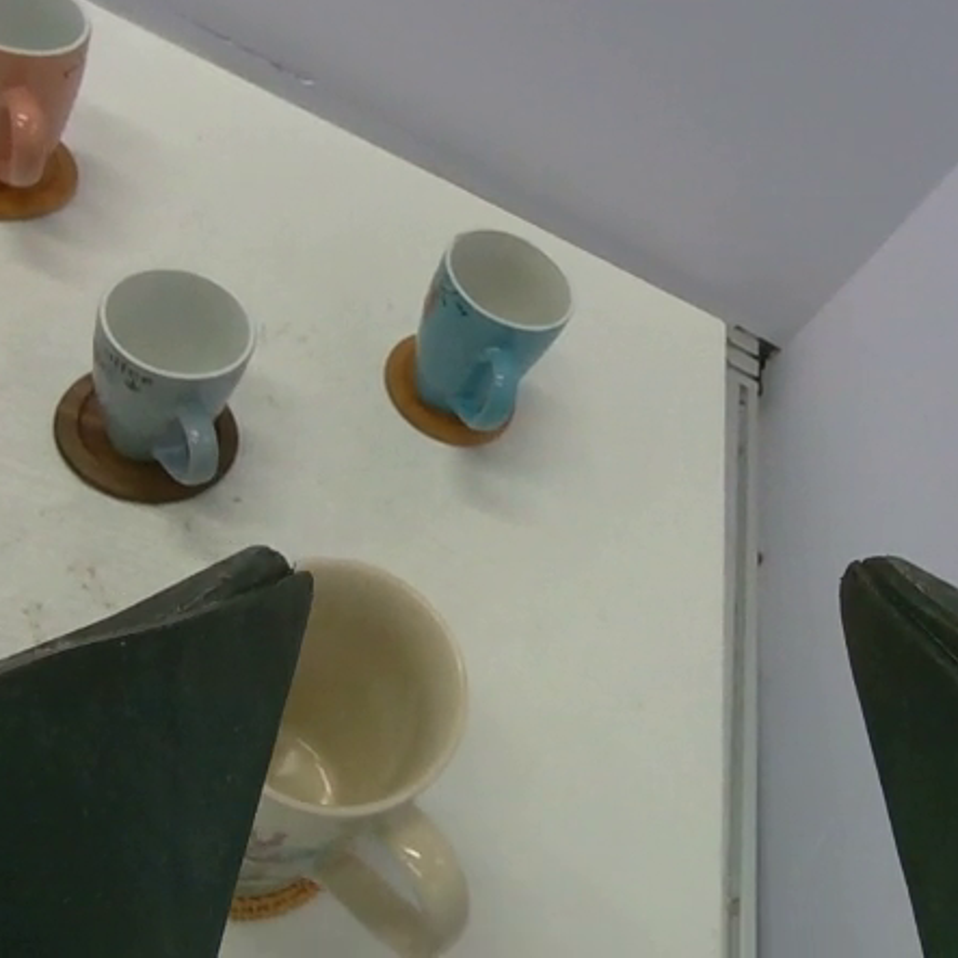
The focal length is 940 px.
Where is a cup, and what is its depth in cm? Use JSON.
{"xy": [483, 303], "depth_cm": 57.4}
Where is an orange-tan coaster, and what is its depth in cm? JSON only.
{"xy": [431, 422], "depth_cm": 59.3}
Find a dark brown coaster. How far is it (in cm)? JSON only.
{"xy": [120, 476], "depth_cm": 47.2}
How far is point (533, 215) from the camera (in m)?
0.808
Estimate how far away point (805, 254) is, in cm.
80.0
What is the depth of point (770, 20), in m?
0.663
